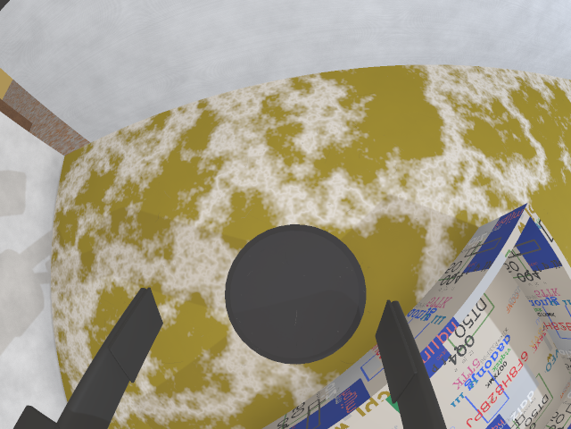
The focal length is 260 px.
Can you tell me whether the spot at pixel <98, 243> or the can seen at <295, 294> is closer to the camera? The can seen at <295, 294>
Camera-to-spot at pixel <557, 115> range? About 24.5 centimeters
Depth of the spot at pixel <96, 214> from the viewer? About 27.9 centimeters
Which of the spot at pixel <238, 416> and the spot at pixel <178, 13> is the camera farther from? The spot at pixel <178, 13>
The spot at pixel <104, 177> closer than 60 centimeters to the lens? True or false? True
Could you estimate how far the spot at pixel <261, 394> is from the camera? About 20.3 centimeters
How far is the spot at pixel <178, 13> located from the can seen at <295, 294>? About 33.4 centimeters
